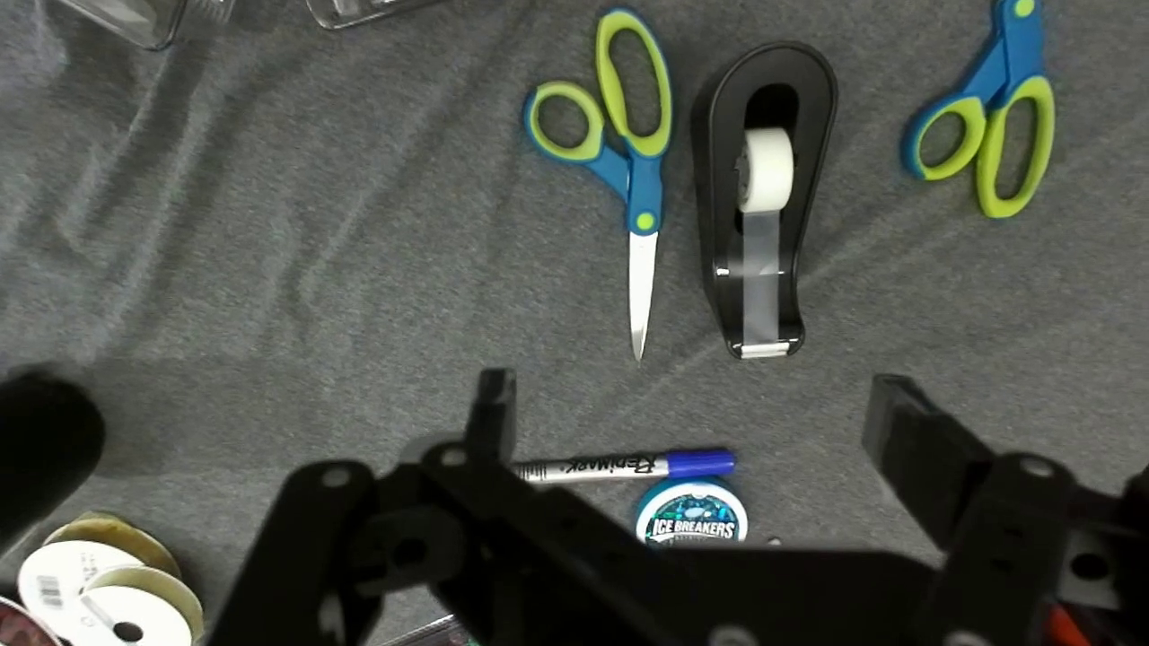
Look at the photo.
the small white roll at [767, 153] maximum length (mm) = 41
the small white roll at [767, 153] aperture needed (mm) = 27
